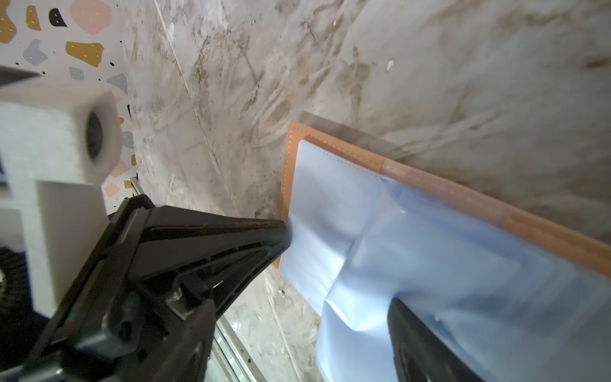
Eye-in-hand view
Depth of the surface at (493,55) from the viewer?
6.8 centimeters
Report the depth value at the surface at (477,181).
7.6 centimeters
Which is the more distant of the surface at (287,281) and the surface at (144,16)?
the surface at (144,16)
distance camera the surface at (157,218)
12.5 centimeters
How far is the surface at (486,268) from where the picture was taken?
7.0 centimeters
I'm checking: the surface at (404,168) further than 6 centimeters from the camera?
yes
